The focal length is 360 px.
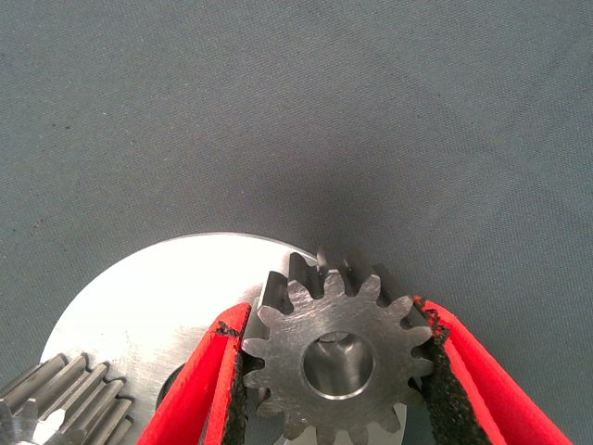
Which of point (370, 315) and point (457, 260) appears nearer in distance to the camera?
point (370, 315)

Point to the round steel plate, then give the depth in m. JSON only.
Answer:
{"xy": [139, 315], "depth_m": 0.120}

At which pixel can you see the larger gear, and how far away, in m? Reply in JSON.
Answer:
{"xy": [338, 362], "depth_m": 0.082}

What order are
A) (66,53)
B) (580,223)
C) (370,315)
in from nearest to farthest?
(370,315), (66,53), (580,223)

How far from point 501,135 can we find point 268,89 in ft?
0.279

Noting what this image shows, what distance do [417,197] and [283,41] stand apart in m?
0.072

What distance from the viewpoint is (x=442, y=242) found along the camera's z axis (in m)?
0.132

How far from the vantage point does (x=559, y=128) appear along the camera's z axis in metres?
0.129

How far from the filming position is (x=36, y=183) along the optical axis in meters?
0.119

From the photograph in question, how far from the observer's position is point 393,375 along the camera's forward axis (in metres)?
0.076

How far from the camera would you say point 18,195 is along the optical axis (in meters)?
0.119

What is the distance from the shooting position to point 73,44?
0.114 m

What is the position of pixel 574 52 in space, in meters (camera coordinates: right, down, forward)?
(0.097, -0.059, 0.125)

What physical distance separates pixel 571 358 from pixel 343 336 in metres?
0.121

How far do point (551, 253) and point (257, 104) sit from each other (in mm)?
124

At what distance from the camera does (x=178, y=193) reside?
0.403 feet

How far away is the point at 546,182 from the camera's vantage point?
0.431 feet

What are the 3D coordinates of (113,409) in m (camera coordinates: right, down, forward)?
(-0.063, 0.064, 0.117)

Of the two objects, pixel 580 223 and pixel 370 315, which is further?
pixel 580 223
